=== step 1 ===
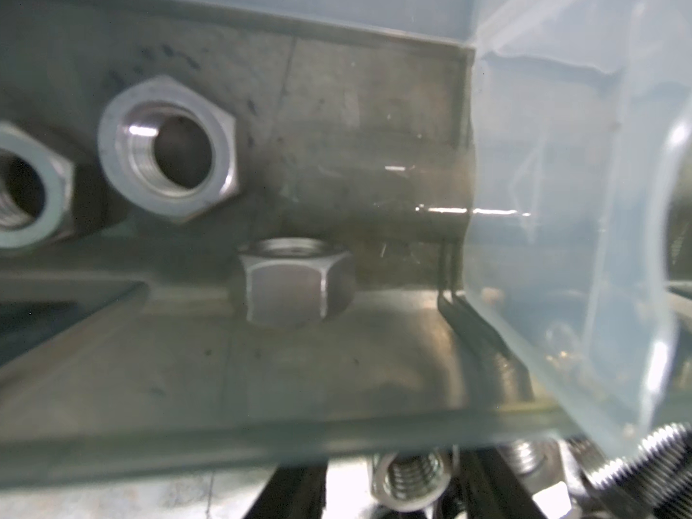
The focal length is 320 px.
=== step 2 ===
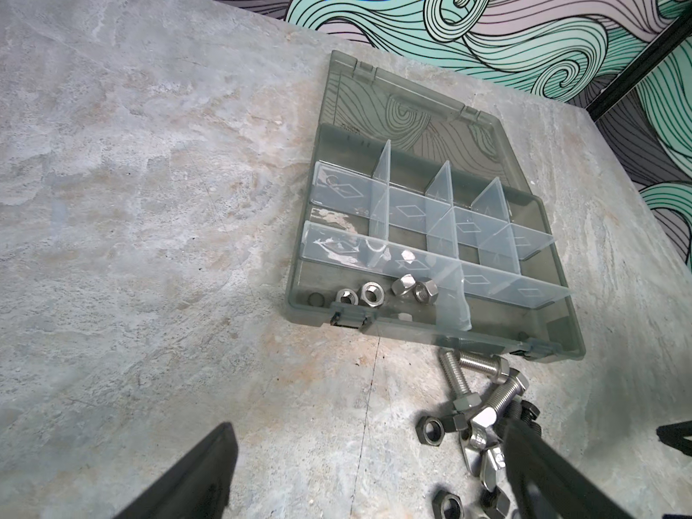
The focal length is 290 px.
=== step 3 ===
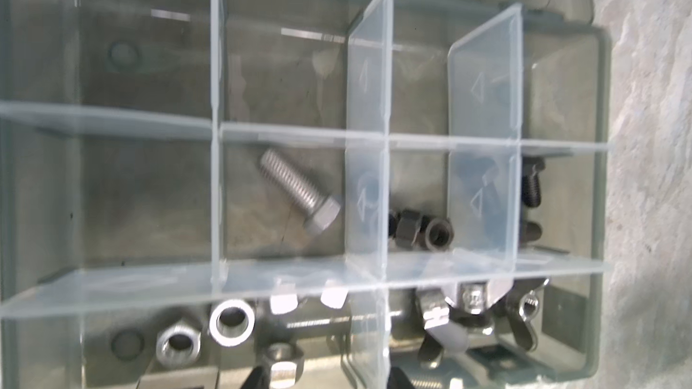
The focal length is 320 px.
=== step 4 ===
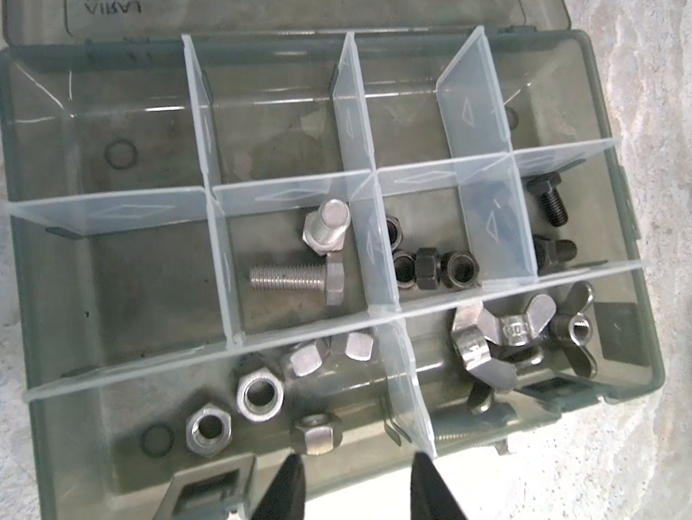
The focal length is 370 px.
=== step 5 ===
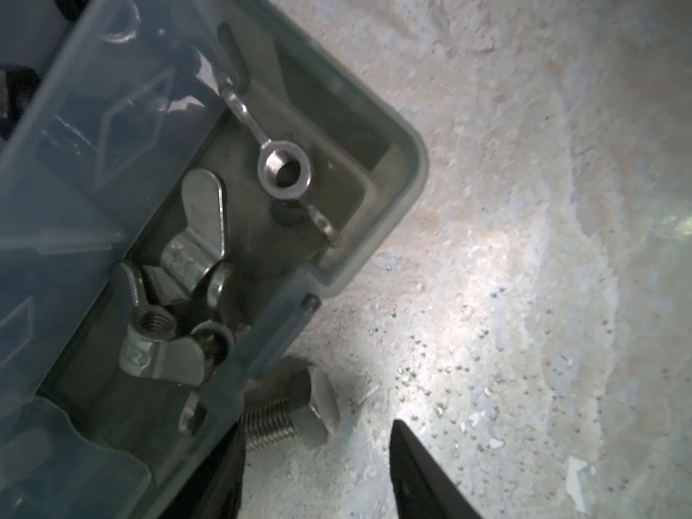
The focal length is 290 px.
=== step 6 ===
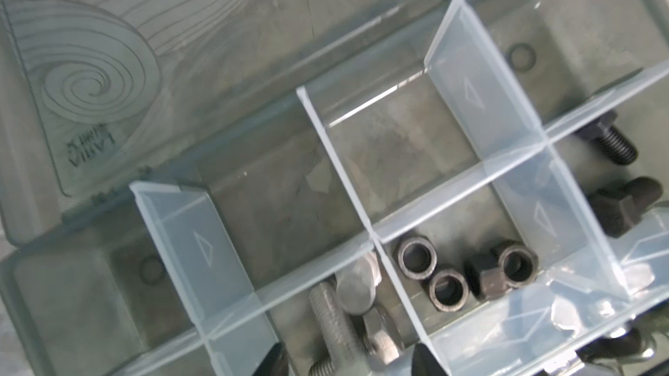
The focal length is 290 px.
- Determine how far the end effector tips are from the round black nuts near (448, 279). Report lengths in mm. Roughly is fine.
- Estimated at 84 millimeters.
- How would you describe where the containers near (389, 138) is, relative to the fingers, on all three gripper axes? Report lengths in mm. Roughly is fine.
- Go 25 millimeters to the right, 38 millimeters up and 97 millimeters forward.
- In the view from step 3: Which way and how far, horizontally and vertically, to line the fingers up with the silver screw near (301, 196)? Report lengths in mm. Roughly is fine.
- Needs 11 millimeters to the left and 7 millimeters up to point at the silver screw near (301, 196).
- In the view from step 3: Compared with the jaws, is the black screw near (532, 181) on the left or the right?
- Right, judging by the image.
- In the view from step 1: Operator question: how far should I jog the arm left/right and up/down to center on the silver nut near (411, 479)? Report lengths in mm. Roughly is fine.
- Shift it 6 millimeters to the right and 14 millimeters down.
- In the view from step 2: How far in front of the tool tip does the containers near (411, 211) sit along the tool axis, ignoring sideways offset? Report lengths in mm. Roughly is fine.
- About 244 millimeters along the axis.
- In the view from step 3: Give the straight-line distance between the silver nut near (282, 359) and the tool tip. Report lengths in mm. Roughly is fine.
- Around 84 millimeters to the silver nut near (282, 359).
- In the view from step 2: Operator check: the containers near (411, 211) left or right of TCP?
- Looks like right.
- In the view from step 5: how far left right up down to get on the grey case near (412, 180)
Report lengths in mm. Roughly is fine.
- That's 21 millimeters to the right and 76 millimeters up.
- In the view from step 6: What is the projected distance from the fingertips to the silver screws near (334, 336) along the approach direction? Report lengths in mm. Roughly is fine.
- The silver screws near (334, 336): 48 millimeters.
